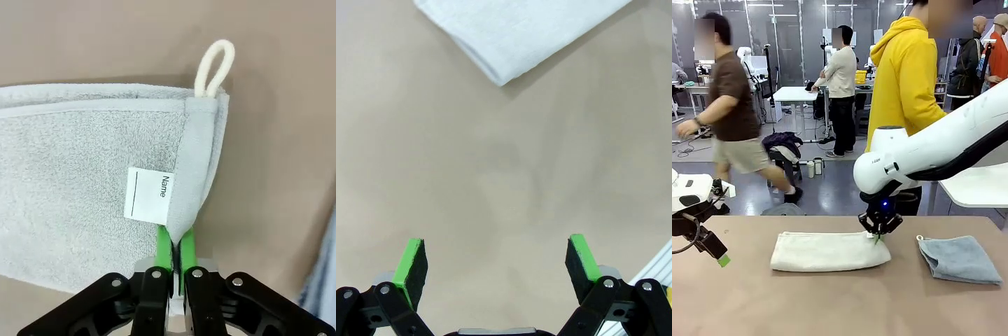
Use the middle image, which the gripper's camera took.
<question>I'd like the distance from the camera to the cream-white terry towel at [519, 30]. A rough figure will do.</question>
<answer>27 centimetres</answer>
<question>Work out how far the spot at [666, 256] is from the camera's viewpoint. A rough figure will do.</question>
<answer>45 centimetres</answer>
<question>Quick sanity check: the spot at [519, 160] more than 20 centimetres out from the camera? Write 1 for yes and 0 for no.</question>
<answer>1</answer>
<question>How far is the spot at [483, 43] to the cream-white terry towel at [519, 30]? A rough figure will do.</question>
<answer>5 centimetres</answer>
